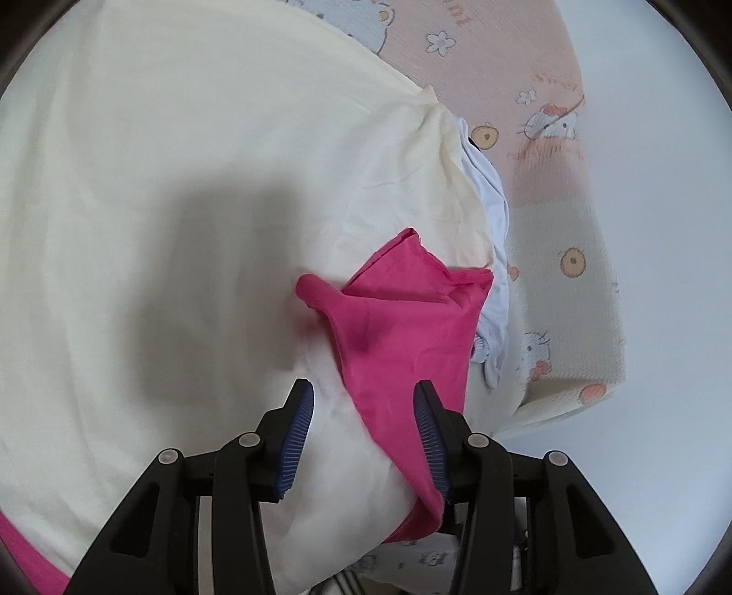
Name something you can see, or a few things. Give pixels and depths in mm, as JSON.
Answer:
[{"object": "cream shirt", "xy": [160, 182], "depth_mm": 132}]

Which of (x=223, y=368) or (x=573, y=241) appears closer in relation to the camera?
(x=223, y=368)

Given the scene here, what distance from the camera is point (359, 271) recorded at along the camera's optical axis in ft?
0.77

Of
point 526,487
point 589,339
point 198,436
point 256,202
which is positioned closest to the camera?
point 526,487

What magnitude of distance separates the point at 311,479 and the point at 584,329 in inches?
20.32

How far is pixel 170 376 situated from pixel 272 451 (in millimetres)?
94

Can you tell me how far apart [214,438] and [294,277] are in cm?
12.0

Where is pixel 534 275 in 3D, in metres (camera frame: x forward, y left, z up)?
(0.461, -0.324, 0.066)

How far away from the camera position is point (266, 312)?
174mm

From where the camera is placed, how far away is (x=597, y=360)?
396 millimetres

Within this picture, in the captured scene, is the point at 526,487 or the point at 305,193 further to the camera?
the point at 305,193

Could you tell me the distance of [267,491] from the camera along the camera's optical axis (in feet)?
0.20

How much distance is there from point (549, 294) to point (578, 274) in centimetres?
7.2

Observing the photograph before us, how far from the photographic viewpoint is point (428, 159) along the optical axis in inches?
12.83

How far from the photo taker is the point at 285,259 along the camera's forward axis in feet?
0.63

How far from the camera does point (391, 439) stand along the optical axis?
220 millimetres

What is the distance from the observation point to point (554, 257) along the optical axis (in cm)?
43.1

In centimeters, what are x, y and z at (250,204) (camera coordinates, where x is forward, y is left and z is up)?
(17.9, 8.0, 7.5)
